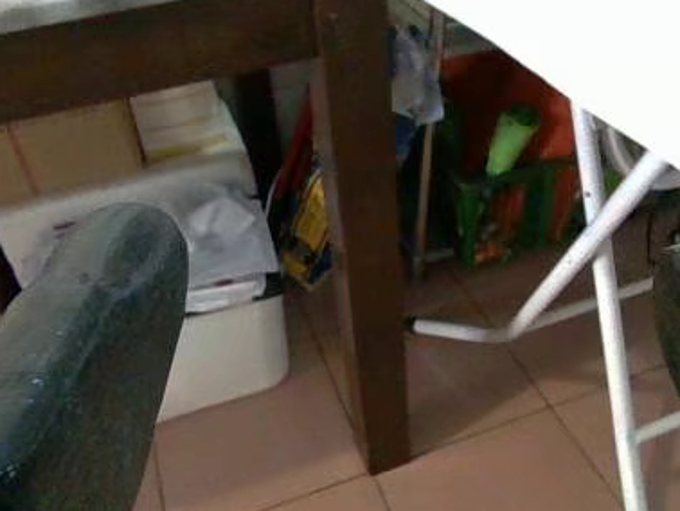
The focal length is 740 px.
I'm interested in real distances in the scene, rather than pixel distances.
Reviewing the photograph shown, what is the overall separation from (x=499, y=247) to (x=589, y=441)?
0.355 metres

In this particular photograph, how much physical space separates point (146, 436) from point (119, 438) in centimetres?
1.1

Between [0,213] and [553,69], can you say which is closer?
[553,69]

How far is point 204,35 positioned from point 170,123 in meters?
0.590

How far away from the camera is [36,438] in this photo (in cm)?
6.1

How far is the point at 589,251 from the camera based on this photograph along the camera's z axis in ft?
2.527

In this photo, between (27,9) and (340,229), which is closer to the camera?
(27,9)

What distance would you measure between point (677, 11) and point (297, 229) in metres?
0.842

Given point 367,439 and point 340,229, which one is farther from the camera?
point 367,439

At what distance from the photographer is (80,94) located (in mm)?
590

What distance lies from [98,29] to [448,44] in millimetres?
608

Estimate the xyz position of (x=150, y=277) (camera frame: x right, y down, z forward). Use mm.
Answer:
(-22, 2, 85)

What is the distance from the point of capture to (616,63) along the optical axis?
1.178 ft

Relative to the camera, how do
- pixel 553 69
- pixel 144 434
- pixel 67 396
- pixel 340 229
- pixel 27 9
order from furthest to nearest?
pixel 340 229 → pixel 27 9 → pixel 553 69 → pixel 144 434 → pixel 67 396

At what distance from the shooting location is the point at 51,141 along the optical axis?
1.058 metres

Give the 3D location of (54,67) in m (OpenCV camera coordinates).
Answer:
(-0.221, -0.146, 0.567)

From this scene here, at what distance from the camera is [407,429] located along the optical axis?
984mm

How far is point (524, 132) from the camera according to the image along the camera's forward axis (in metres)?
1.071

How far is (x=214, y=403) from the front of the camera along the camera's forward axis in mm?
1140

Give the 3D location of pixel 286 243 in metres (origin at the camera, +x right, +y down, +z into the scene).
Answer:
(-0.087, -0.021, 1.218)

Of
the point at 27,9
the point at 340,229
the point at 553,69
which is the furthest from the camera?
the point at 340,229

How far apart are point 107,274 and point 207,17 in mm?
533

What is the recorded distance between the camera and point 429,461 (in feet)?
3.400
